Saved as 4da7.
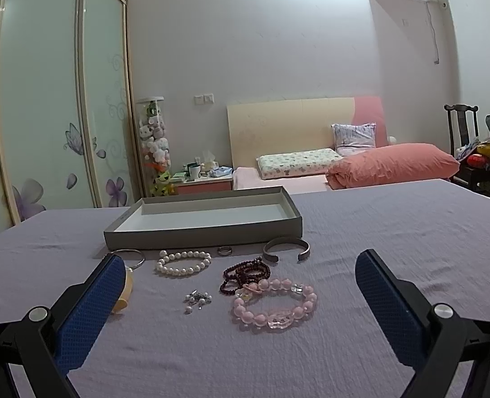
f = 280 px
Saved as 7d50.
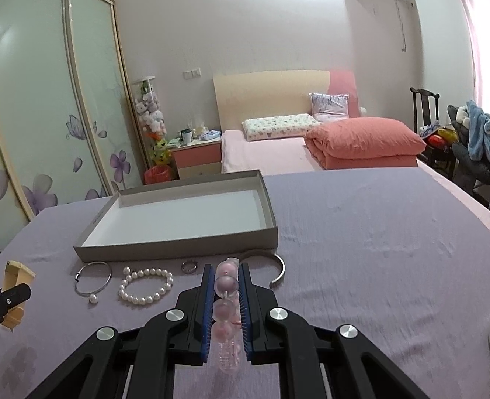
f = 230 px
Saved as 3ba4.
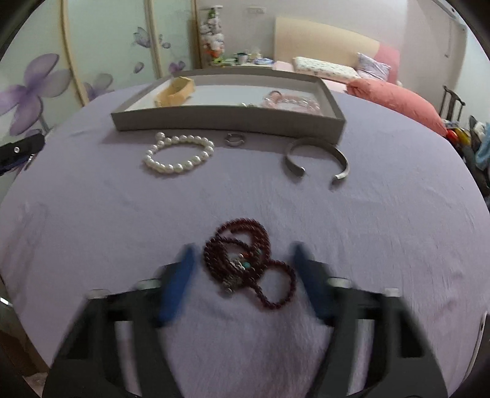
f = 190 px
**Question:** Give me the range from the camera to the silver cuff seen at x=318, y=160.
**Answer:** The depth of the silver cuff seen at x=318, y=160 is 18 cm.

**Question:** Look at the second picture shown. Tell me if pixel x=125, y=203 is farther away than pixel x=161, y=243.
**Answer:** Yes.

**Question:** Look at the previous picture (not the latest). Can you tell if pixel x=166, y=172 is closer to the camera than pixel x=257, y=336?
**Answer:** No.

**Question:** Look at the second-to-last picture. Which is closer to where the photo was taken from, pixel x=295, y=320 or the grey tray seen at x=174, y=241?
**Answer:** When pixel x=295, y=320 and the grey tray seen at x=174, y=241 are compared by distance to the camera, the closer is pixel x=295, y=320.

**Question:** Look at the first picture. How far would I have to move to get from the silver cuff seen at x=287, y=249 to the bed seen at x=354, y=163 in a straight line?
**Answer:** A straight line from the silver cuff seen at x=287, y=249 to the bed seen at x=354, y=163 would be 111 cm long.

